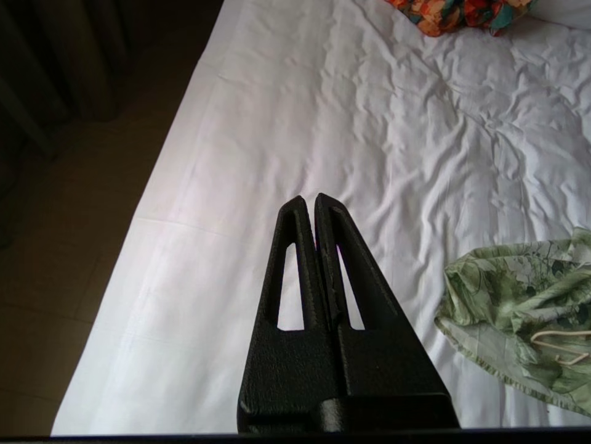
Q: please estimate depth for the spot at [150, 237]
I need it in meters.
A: ~0.558 meters
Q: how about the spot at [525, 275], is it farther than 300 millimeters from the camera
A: Yes
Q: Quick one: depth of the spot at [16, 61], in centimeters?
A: ~110.1 centimeters
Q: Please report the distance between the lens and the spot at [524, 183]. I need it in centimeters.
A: ~69.4 centimeters
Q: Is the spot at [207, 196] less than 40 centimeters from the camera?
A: No
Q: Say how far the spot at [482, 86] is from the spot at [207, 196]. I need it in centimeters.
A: ~57.6 centimeters
